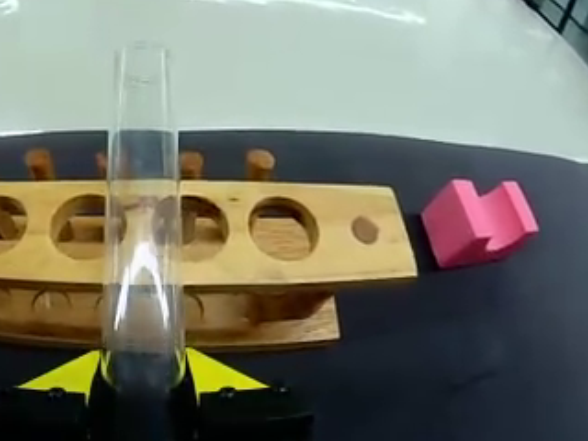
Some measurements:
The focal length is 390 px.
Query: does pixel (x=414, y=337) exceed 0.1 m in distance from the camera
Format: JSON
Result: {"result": true}
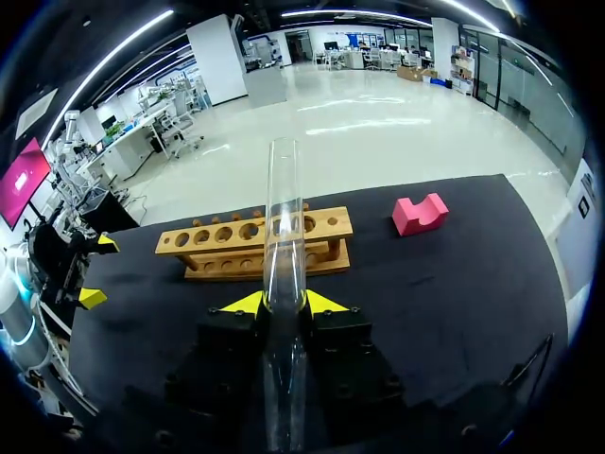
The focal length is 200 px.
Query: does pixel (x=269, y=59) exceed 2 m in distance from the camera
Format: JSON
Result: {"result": true}
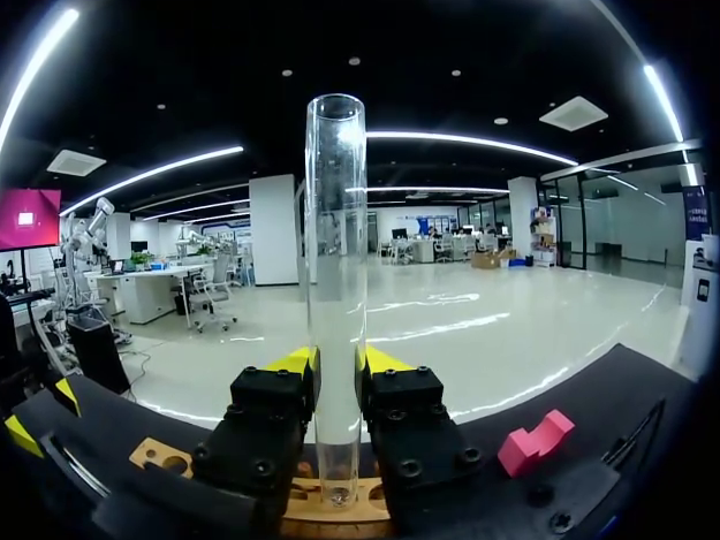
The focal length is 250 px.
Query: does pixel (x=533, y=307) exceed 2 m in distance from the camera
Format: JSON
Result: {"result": true}
